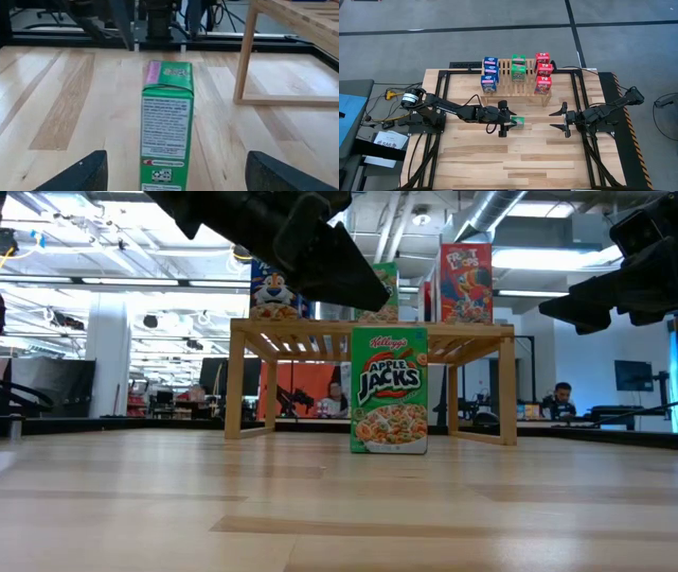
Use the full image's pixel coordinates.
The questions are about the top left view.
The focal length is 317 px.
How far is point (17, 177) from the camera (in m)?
0.343
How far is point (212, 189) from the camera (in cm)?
33.5
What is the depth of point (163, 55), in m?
0.718
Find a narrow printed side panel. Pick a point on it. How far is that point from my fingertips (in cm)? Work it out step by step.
Where the fingertips would meet: pixel (178, 166), depth ≈ 10.9 cm
Narrow printed side panel: pixel (165, 133), depth ≈ 26.4 cm
Ahead = object depth − fingertip depth = 26.4 − 10.9 = 15.5 cm
Right of the fingertips ≈ 0.4 cm
Down from the fingertips ≈ -0.1 cm
Straight-line distance = √(ahead² + right² + down²) = √(15.5² + 0.4² + (-0.1)²) = 15.5 cm
